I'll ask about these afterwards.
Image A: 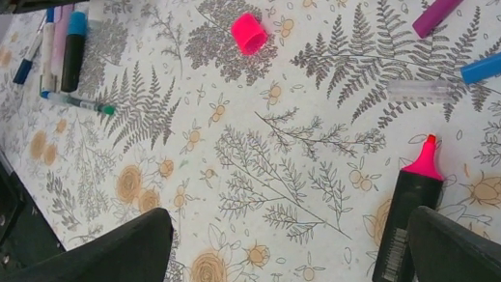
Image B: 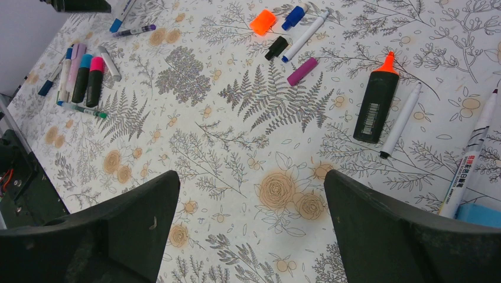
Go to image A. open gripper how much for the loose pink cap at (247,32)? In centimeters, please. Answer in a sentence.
It measures about 3.5 cm.
